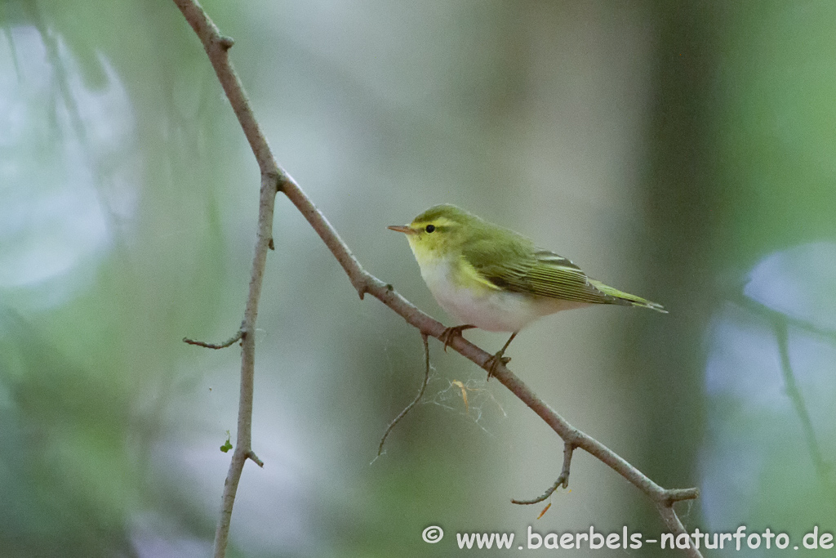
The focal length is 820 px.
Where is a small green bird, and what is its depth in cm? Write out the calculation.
Pixel: (499, 276)
Edge pixels: (391, 229), (664, 311)
Apparent span = √((664 − 391)² + (311 − 229)²) = 285 px
Real span ≈ 12.1 cm
Depth = focal length × real span / apparent span = 820 × 12.1 / 285 = 34.8 cm
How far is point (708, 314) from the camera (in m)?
0.42
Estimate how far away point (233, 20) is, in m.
0.42
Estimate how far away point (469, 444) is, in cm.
41.0
